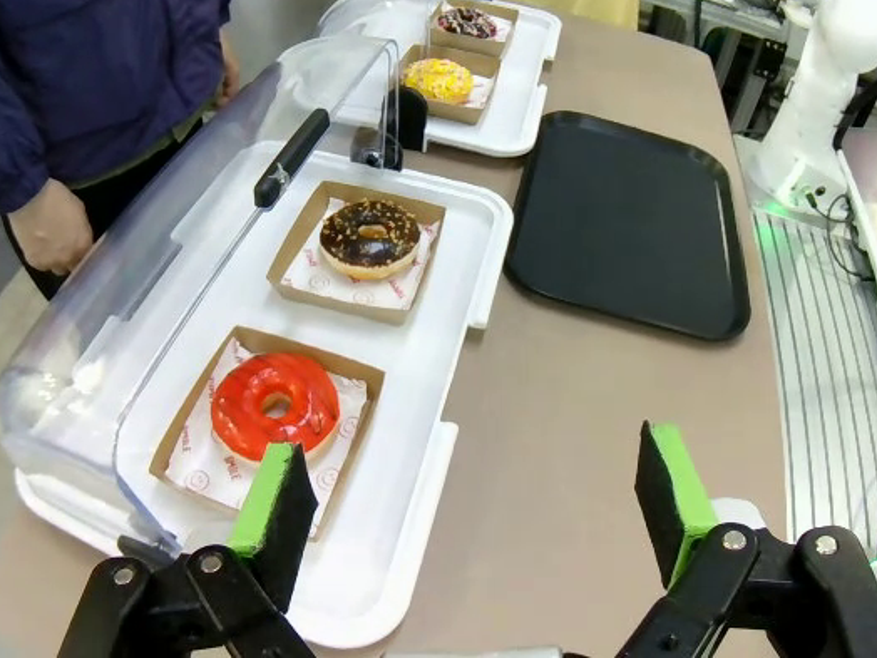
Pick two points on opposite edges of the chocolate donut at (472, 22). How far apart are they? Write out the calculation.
Actual size ≈ 9.0 cm
Opposite edges: (439, 16), (495, 27)
Size in pixels = √((495 − 439)² + (27 − 16)²) = 57 px
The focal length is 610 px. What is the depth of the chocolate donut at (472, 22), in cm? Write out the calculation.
Depth = focal length × actual size ÷ size in pixels = 610 × 9.0 ÷ 57 = 96.3 cm
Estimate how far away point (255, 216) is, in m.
0.340
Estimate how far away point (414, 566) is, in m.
0.356
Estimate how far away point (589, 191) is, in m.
0.688
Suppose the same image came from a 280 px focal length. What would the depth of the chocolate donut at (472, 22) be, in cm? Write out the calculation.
Depth = focal length × actual size ÷ size in pixels = 280 × 9.0 ÷ 57 = 44.2 cm
